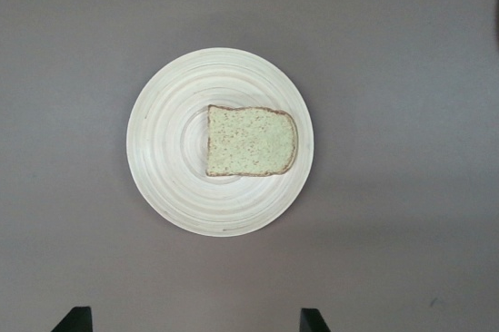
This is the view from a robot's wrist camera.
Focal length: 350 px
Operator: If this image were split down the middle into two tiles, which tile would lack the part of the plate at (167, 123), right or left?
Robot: right
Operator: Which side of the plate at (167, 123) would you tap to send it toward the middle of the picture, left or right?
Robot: left
